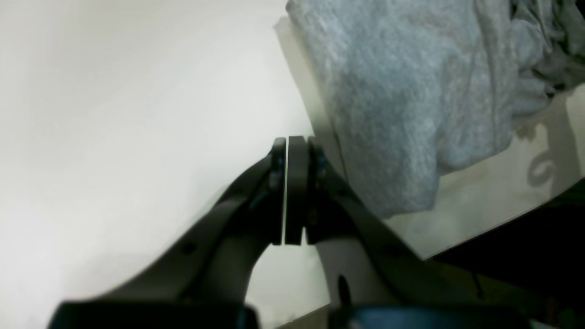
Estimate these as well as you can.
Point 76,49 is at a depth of 6 in.
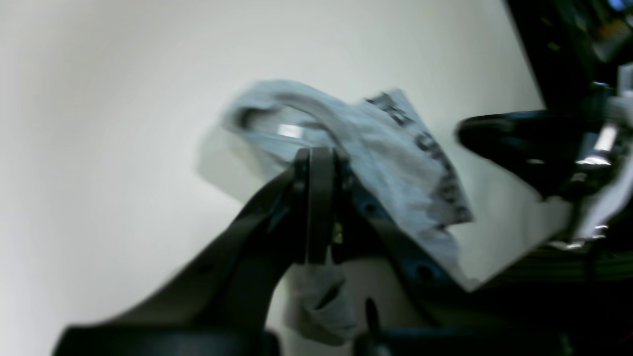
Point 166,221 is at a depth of 8 in.
